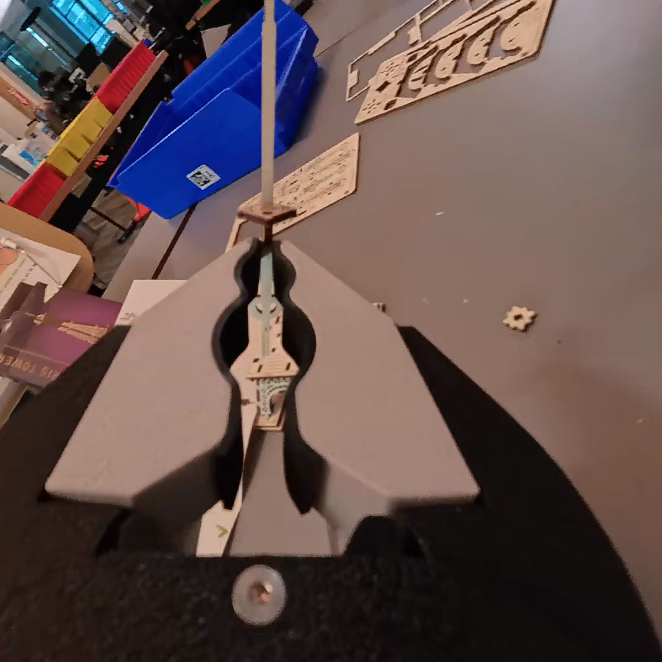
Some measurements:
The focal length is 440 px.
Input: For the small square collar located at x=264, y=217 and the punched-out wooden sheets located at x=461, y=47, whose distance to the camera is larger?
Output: The punched-out wooden sheets is further away.
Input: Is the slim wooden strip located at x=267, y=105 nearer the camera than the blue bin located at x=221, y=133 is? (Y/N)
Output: Y.
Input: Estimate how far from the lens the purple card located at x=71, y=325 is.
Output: It's about 0.376 m away.
